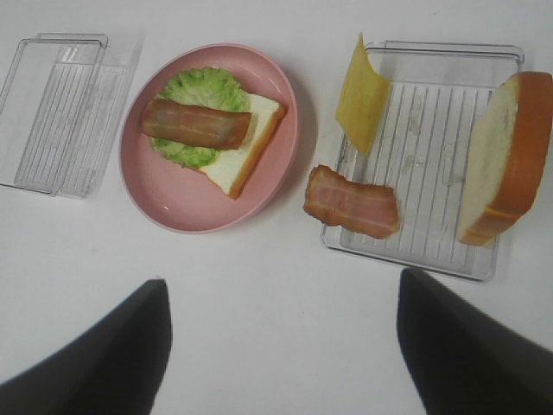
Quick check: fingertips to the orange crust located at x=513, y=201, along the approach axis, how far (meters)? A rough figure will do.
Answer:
0.14 m in the pointing direction.
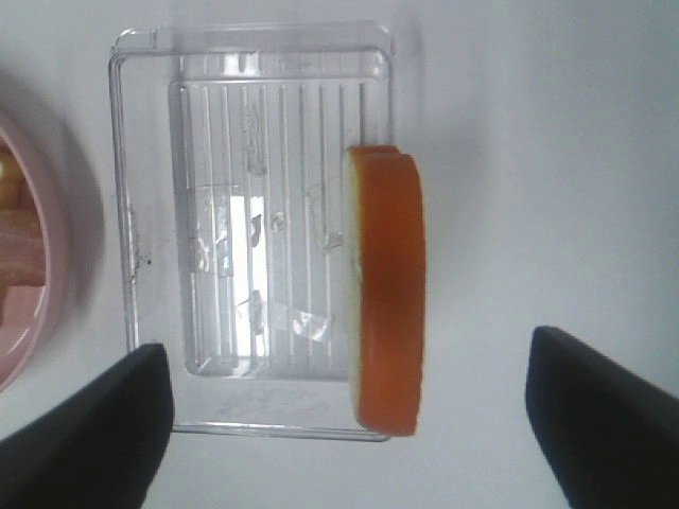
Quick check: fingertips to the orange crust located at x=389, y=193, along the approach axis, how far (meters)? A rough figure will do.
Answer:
0.05 m in the pointing direction.
